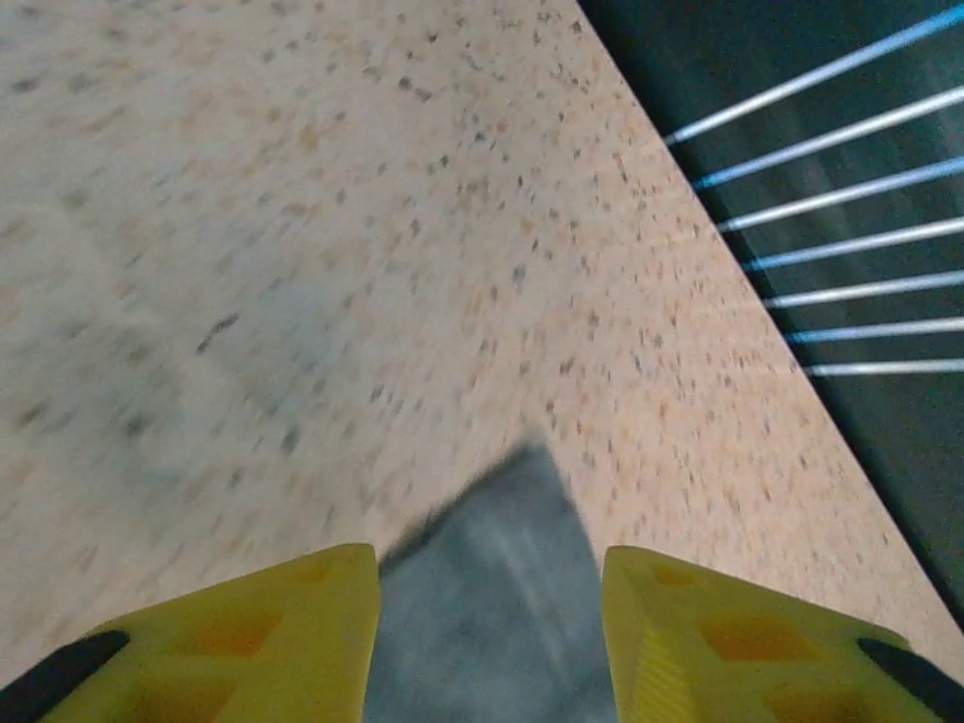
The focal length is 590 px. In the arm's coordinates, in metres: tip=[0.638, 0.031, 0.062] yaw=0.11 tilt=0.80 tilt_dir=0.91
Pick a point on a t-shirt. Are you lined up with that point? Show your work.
T-shirt: pixel (505, 648)
Going straight down, the gripper lands at: (378, 528)
Offset right in the image ≈ 0.035 m
Offset up in the image ≈ -0.033 m
Image right, in the arm's axes = (cos(yaw), sin(yaw)) = (cos(0.11), sin(0.11)) = (0.994, 0.110)
Image up, in the arm's axes = (-sin(yaw), cos(yaw)) = (-0.110, 0.994)
Move = offset right * image right + offset up * image up = 0.035 * (0.994, 0.110) + (-0.033) * (-0.110, 0.994) = (0.038, -0.029) m
Goal = tip + move = (0.638, 0.031) + (0.038, -0.029) = (0.676, 0.002) m
Length of the move = sqrt(0.038^2 + (-0.029)^2) = 0.048 m
Lined up (within 0.02 m)? 0.048 >= 0.02, so no
